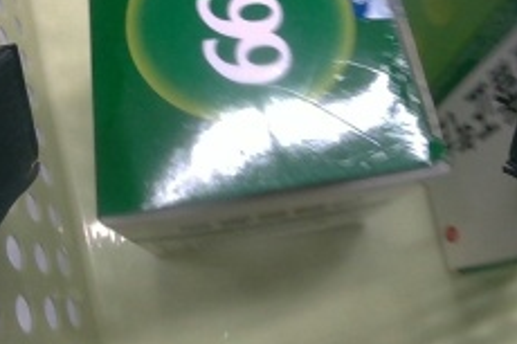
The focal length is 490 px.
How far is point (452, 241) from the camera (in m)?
0.161
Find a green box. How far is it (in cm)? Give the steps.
Location: (266, 124)
Edge pixels: (96, 75), (401, 33)
Size in the image = √((401 − 96)² + (75 − 33)²) = 308 px
True size ≈ 7.2 cm
Distance = focal length × true size / size in the image = 490 × 7.2 / 308 = 11.5 cm
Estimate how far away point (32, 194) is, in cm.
14.4
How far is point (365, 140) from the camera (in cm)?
10.5
